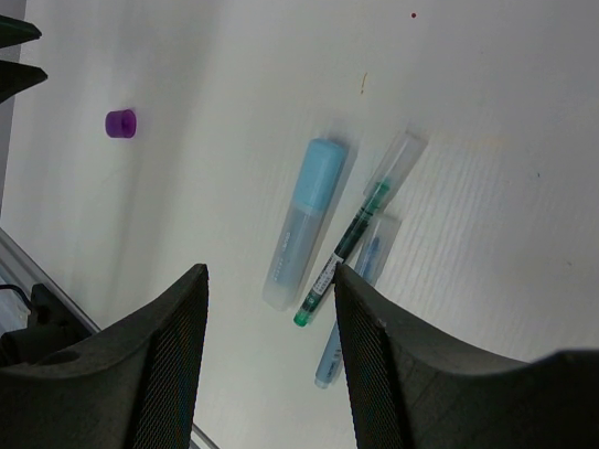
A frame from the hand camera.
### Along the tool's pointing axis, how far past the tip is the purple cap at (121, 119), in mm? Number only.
251

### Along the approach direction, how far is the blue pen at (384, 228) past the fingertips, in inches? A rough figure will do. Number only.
3

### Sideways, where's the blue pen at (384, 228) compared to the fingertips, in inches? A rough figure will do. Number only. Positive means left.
-3

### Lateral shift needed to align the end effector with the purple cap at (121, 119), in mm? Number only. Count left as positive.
142

